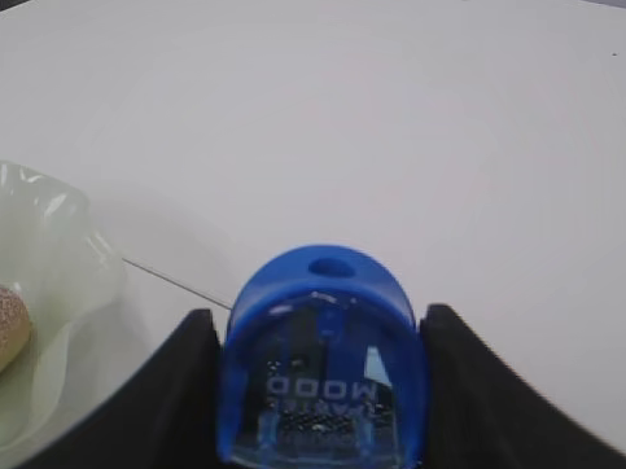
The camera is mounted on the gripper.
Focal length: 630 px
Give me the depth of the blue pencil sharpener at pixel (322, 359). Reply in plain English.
0.103 m from the camera.

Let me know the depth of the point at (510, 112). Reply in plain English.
The camera is 0.510 m from the point at (510, 112).

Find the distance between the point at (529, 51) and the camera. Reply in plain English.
Its depth is about 0.600 m.

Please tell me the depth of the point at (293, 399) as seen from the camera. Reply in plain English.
I'd estimate 0.105 m.

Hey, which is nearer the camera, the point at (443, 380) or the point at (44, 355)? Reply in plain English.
That would be the point at (443, 380).

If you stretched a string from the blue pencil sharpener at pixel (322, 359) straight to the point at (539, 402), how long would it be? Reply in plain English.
Straight line: 0.033 m.

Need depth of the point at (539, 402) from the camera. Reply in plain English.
The camera is 0.086 m from the point at (539, 402).

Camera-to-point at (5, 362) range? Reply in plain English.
That's 0.296 m.

